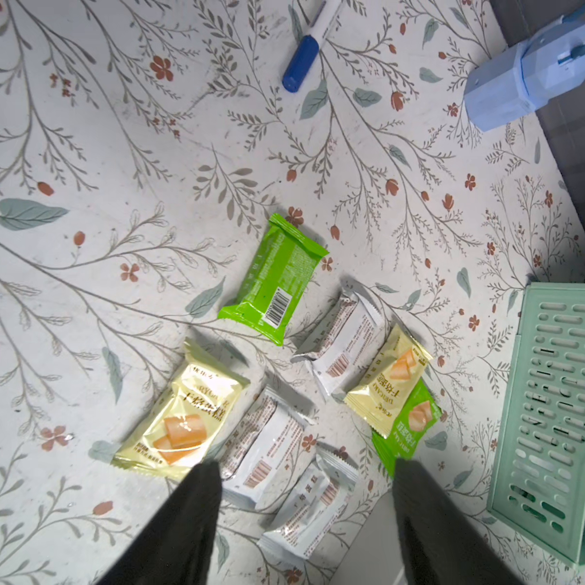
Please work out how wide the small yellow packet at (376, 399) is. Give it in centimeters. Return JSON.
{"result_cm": 4.2}

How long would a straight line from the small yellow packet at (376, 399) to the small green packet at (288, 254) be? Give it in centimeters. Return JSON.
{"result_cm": 14.0}

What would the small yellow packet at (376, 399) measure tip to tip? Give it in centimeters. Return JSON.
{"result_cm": 8.2}

